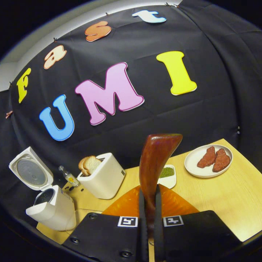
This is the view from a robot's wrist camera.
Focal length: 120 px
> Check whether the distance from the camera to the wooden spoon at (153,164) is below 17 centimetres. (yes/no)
Yes
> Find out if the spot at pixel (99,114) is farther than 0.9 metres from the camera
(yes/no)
No
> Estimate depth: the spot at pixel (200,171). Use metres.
0.341 metres
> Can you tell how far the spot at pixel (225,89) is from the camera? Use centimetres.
48.7 centimetres
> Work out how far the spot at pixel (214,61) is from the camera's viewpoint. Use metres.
0.450 metres
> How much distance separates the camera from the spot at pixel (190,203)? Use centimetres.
24.8 centimetres
